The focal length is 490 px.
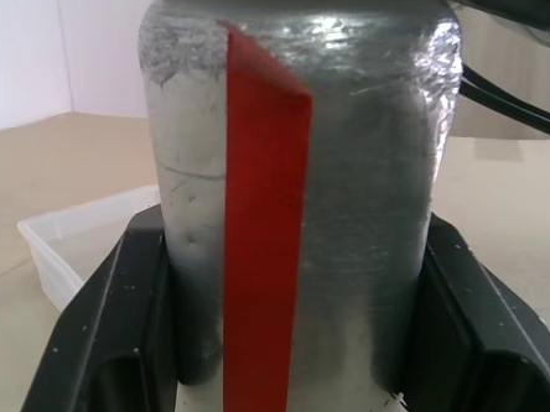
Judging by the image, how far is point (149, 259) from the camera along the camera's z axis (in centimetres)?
7.1

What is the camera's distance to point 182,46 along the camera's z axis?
0.06m

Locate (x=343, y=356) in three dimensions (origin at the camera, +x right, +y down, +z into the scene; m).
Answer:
(0.010, 0.022, 0.072)

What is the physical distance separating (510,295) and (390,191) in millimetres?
24

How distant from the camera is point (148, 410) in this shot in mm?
62

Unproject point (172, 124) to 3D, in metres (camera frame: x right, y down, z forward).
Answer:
(-0.013, -0.011, 0.062)

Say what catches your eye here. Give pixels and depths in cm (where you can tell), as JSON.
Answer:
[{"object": "clear whitish box", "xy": [82, 249]}, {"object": "silver-grey jar", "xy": [193, 137], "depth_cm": 6.1}]

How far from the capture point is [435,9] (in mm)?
61

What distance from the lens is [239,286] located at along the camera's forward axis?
0.215 ft

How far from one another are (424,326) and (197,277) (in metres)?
0.03

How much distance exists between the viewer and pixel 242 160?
60mm

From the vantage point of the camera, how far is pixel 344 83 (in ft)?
0.19

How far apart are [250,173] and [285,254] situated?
1.2 centimetres

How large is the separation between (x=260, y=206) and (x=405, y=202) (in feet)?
0.06

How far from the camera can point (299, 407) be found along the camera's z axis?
0.247 feet
